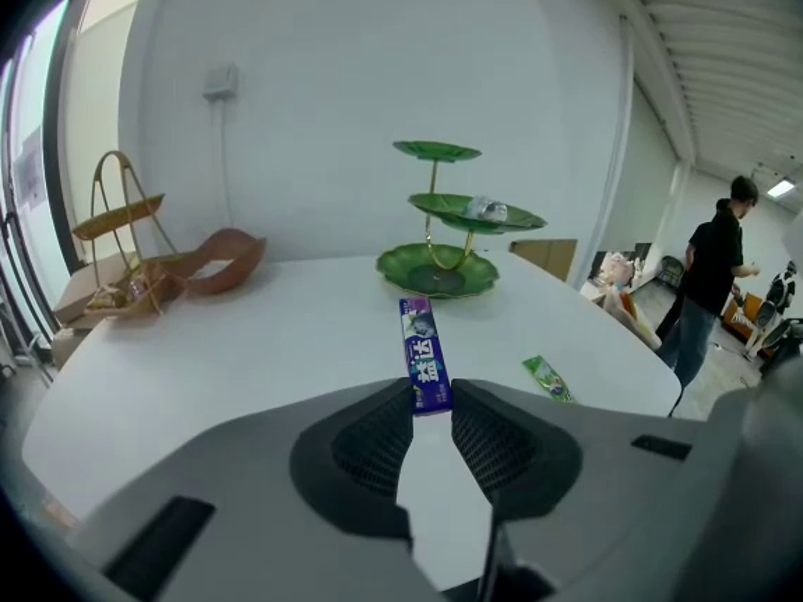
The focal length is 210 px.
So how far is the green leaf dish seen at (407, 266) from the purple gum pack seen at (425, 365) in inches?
Roughly 14.4 inches.
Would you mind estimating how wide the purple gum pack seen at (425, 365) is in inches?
Roughly 0.8 inches.
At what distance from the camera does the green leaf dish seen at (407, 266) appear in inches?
Roughly 18.6 inches.
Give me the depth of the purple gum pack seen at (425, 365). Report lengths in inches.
Roughly 4.6 inches.
